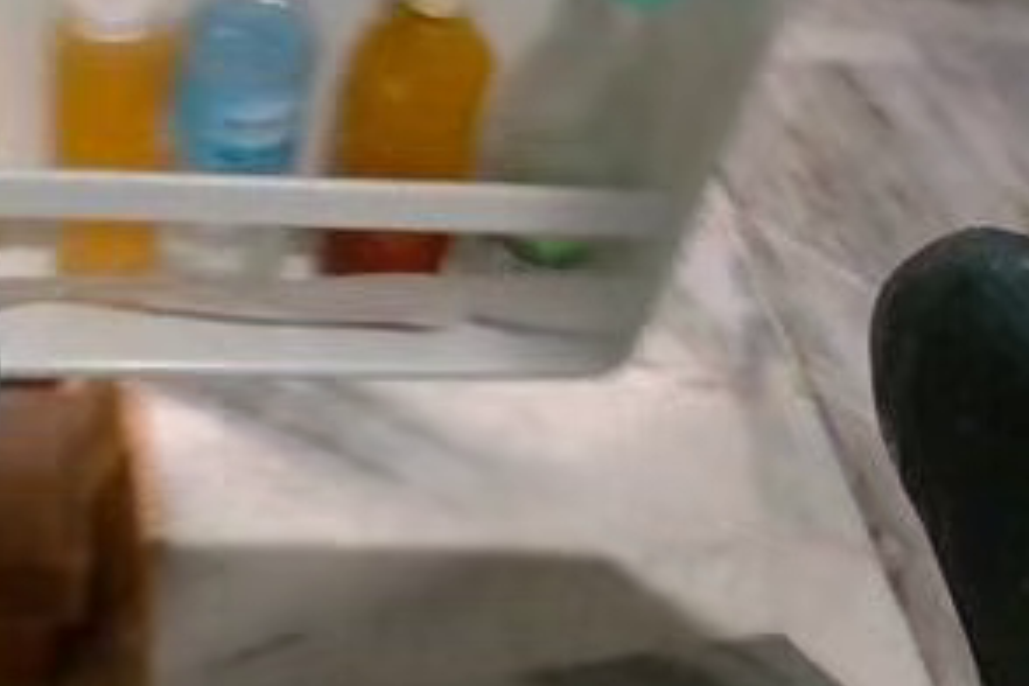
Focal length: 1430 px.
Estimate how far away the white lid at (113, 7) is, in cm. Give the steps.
Actual span ~ 3.9 cm
Opposite edges: (64, 7), (162, 7)
Span in the image = 162 - 64 = 98 px
Depth = focal length * actual span / span in the image = 1430 * 3.9 / 98 = 56.9 cm
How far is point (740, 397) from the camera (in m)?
1.117
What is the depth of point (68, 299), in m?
0.689
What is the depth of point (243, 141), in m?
0.598
